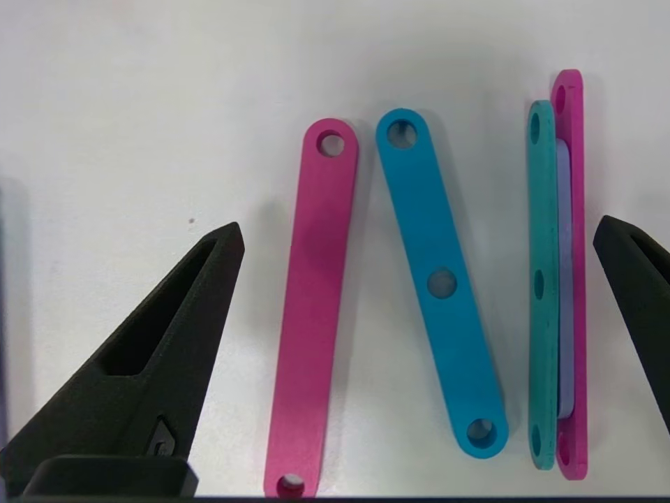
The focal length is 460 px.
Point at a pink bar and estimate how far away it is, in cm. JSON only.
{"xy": [322, 212], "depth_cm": 14.8}
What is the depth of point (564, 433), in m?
0.142
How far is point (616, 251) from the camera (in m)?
0.113
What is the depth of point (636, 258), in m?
0.103
